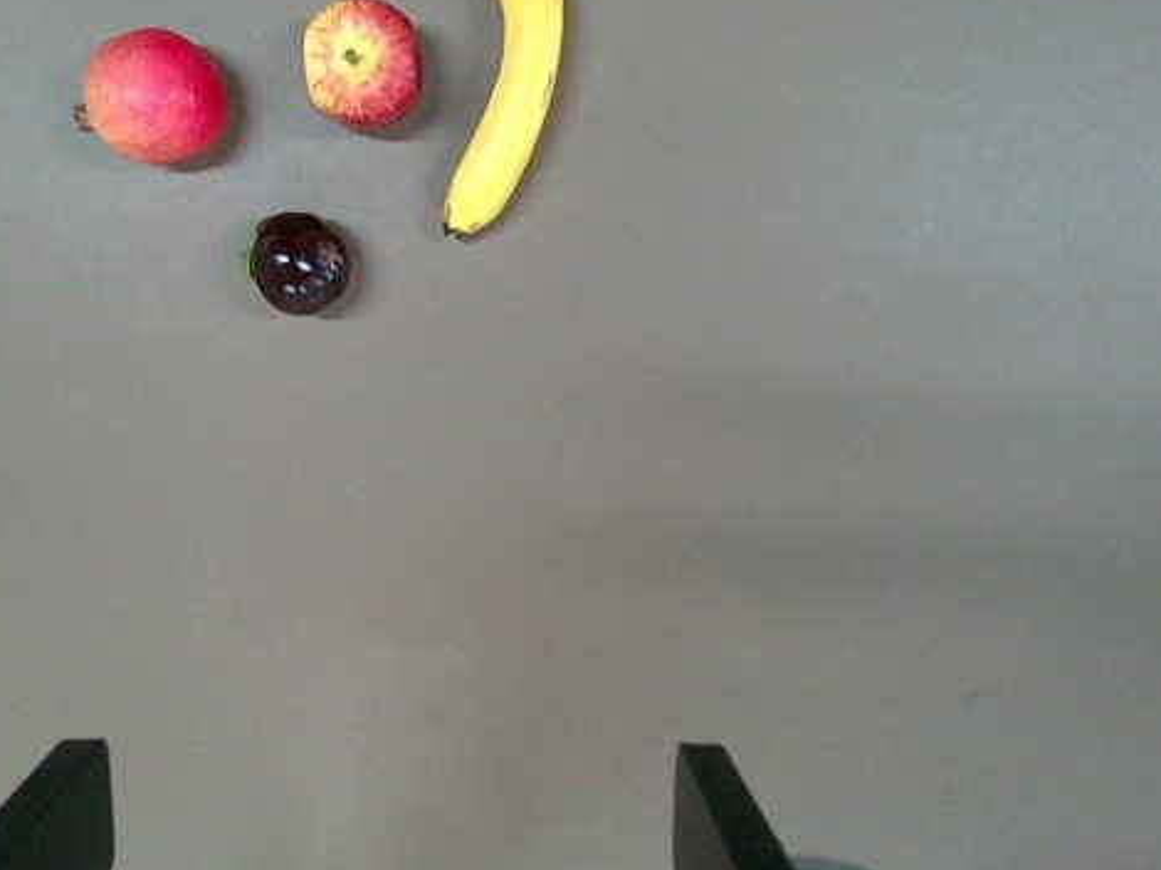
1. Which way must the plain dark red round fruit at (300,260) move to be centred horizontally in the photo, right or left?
right
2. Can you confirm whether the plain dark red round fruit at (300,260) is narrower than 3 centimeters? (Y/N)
N
